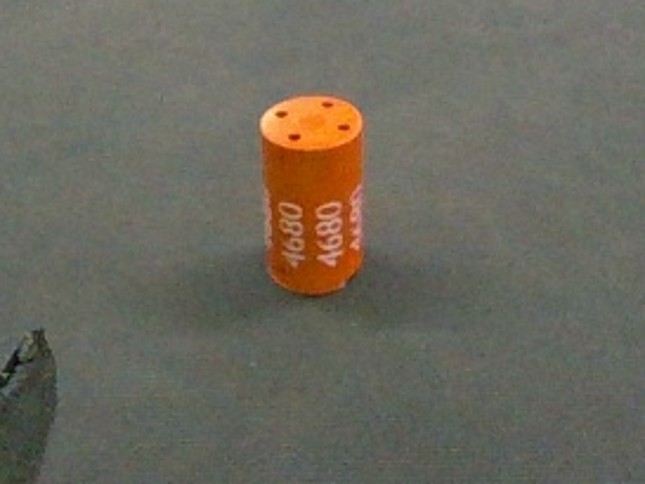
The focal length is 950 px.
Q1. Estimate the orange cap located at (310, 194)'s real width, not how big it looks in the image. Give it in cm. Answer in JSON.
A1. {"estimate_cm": 4.2}

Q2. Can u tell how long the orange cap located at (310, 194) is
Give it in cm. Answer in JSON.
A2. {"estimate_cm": 9.1}

